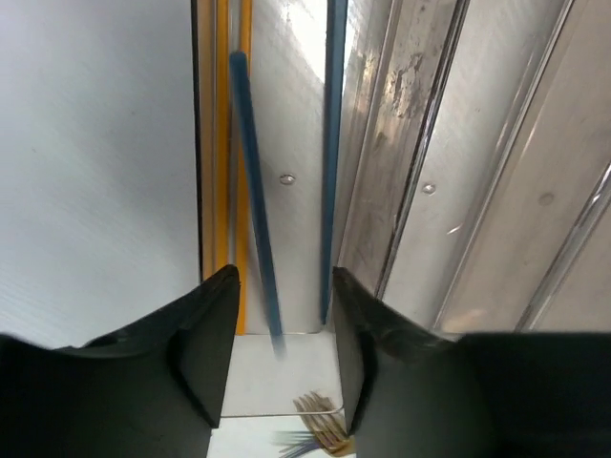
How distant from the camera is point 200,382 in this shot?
0.090 m

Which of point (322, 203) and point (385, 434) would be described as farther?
point (322, 203)

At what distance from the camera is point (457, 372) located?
36mm

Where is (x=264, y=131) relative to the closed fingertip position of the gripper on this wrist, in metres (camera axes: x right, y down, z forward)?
(-0.011, -0.066, 0.032)

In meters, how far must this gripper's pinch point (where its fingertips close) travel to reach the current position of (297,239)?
0.068

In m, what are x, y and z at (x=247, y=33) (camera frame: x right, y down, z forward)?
(-0.022, -0.085, 0.159)

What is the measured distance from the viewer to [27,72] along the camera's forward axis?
0.158m

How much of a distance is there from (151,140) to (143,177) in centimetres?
2.0

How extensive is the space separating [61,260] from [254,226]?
0.110 metres

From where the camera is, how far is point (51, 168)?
18.0 cm

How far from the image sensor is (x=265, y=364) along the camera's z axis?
269 millimetres

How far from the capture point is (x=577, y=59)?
0.587 ft

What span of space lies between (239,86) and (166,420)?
14.2cm

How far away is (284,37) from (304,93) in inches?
0.99

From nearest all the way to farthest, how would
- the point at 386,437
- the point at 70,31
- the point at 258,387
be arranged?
the point at 386,437 → the point at 70,31 → the point at 258,387

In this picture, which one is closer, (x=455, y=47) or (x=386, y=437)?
(x=386, y=437)

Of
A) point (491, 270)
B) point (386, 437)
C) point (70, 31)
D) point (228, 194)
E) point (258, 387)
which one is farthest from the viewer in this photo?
point (258, 387)

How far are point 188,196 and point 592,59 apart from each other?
0.690 feet

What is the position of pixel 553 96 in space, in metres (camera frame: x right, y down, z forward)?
(0.129, -0.069, 0.188)

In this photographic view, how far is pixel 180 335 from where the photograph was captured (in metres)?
0.079

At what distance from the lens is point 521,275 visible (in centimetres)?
24.9

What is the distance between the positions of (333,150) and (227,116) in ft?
0.178

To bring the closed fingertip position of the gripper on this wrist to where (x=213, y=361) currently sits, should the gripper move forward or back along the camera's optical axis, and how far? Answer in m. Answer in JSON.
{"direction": "back", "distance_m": 0.047}

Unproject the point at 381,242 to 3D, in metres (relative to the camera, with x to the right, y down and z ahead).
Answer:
(0.049, 0.006, 0.224)

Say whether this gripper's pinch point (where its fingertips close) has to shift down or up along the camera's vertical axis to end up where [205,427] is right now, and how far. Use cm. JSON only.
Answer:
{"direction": "down", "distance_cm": 3.3}

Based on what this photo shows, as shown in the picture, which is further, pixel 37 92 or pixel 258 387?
pixel 258 387

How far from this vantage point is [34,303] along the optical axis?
22.1 centimetres
